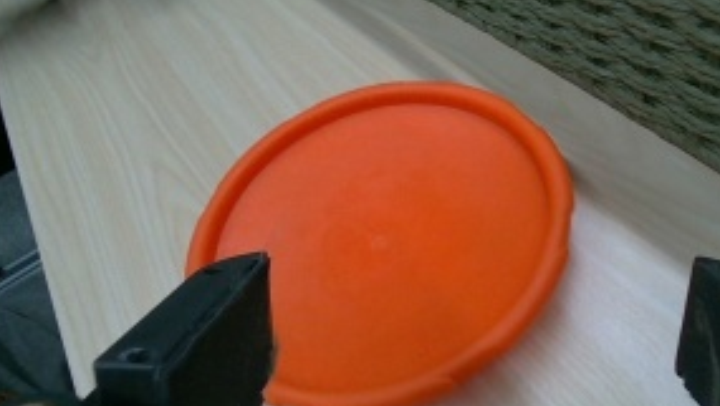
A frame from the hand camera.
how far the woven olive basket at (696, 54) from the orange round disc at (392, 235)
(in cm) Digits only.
12.5
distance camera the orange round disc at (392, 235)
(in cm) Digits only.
21.7
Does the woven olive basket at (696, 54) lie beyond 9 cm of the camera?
Yes
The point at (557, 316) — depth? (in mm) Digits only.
181
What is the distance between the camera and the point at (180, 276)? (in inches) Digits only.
9.9
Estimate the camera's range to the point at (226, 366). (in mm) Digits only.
78
